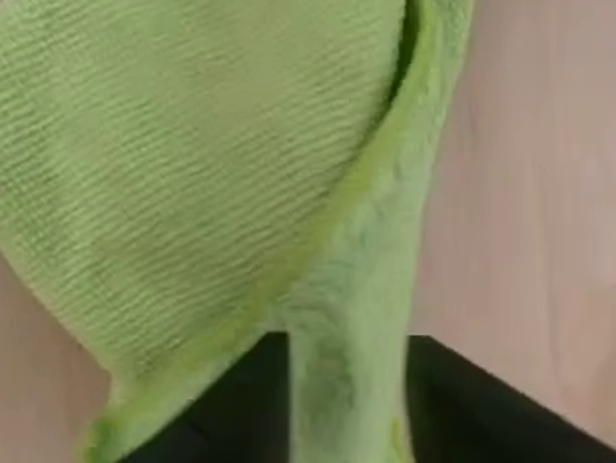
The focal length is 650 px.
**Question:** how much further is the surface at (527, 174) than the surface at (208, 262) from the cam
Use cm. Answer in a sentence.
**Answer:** The surface at (527, 174) is farther from the camera than the surface at (208, 262) by 7.3 centimeters.

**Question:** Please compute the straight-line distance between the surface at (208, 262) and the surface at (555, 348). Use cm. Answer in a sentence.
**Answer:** From the surface at (208, 262) to the surface at (555, 348) it is 12.4 centimeters.

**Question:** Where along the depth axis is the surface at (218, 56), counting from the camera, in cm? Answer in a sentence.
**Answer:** The surface at (218, 56) appears at a camera distance of 12.4 centimeters.

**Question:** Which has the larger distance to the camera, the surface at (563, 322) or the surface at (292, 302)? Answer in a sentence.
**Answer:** Between the surface at (292, 302) and the surface at (563, 322), the one that lies farther from the camera is the surface at (563, 322).

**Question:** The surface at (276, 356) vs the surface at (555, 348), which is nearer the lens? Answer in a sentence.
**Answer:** Of the surface at (276, 356) and the surface at (555, 348), nearest the camera position is the surface at (276, 356).

